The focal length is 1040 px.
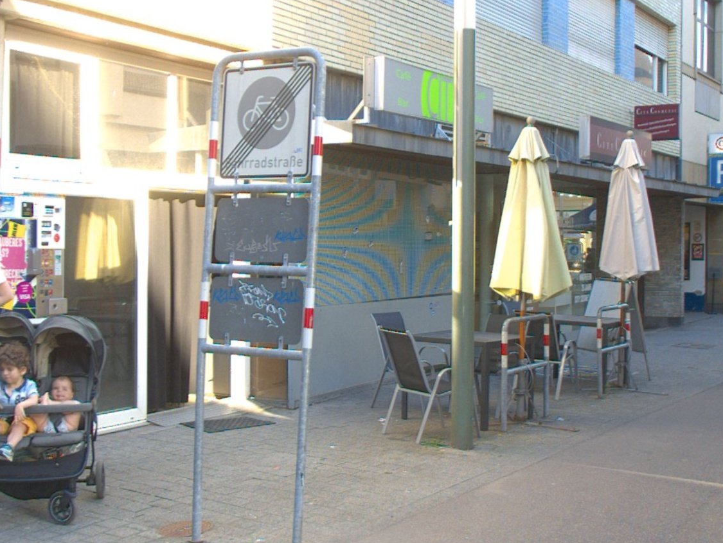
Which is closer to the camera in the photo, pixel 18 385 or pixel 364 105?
pixel 18 385

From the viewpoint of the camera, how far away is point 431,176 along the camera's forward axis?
1274 centimetres

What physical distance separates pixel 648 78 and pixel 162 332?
15.4 m

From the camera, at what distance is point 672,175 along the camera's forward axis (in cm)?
2141

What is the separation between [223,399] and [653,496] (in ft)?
14.8

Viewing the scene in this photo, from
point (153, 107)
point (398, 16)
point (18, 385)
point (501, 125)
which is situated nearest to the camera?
point (18, 385)

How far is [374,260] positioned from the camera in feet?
37.6

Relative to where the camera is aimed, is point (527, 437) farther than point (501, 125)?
No

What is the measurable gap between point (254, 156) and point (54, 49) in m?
3.21

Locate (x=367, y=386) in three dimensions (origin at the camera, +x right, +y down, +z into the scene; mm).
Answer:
(67, 1182, 11218)

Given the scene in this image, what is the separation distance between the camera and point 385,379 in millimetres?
10157

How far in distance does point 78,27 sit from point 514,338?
4.27m

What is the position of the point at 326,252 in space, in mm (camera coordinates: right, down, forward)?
(-355, -185, 10517)

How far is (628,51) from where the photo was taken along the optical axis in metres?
18.8

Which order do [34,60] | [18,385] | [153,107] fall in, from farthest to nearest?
[153,107] → [34,60] → [18,385]

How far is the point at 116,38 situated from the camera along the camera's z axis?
8.29 meters

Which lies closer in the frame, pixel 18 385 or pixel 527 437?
pixel 18 385

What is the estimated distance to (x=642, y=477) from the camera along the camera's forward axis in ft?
24.5

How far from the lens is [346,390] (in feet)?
35.7

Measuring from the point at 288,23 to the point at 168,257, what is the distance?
2.43m

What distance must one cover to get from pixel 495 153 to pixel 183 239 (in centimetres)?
415

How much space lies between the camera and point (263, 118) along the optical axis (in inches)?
220

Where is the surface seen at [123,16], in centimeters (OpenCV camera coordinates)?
(-188, -191, 811)
